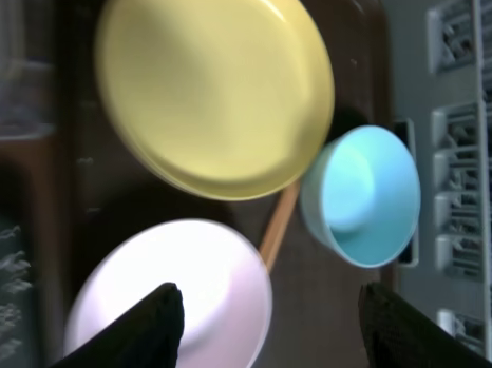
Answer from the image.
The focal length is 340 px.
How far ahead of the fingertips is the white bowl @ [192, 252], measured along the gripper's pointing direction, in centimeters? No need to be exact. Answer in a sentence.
Ignoring sideways offset, the white bowl @ [192, 252] is ahead of the fingertips along the gripper's pointing direction by 13 centimeters.

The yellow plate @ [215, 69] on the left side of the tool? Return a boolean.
true

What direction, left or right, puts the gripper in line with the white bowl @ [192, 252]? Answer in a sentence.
For alignment with the white bowl @ [192, 252], the direction of travel is left.

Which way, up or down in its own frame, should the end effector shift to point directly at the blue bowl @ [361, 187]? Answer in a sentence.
For pointing at the blue bowl @ [361, 187], the required vertical shift in the tool frame is down.

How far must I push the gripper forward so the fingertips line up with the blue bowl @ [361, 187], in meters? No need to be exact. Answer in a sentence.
Along the tool axis, the blue bowl @ [361, 187] sits beyond the tool tip by 0.23 meters.

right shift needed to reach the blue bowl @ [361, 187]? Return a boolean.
true

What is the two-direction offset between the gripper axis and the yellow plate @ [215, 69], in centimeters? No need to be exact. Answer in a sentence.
The sideways and vertical offset from the gripper's axis to the yellow plate @ [215, 69] is 4 centimeters to the left and 3 centimeters up.

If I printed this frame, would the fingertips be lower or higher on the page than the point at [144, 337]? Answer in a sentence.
In the frame, the fingertips appear higher than the point at [144, 337].

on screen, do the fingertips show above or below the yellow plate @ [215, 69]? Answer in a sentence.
The fingertips appear below the yellow plate @ [215, 69] in the photo.

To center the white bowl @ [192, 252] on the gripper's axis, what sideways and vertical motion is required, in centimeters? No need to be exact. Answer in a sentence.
To line the gripper up with the white bowl @ [192, 252] in its own frame, it should move 5 centimeters to the left and 9 centimeters down.

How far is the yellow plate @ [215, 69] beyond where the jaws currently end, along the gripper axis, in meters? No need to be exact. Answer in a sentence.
To be level with the yellow plate @ [215, 69], the gripper must still advance 0.21 meters.

